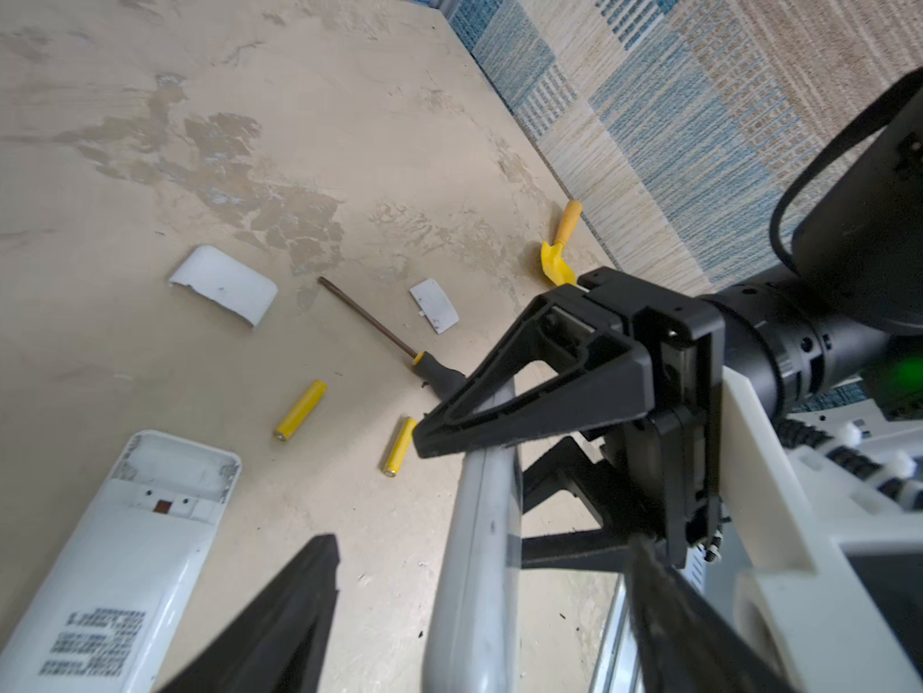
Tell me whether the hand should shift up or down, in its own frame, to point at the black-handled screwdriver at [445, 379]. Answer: down
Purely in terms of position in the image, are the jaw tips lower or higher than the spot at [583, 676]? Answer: higher
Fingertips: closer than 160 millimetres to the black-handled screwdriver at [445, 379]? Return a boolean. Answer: false
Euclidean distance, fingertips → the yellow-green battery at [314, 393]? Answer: about 202 millimetres
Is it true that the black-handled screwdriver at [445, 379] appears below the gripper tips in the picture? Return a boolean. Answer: false
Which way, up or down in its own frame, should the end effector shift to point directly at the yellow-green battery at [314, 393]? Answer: down
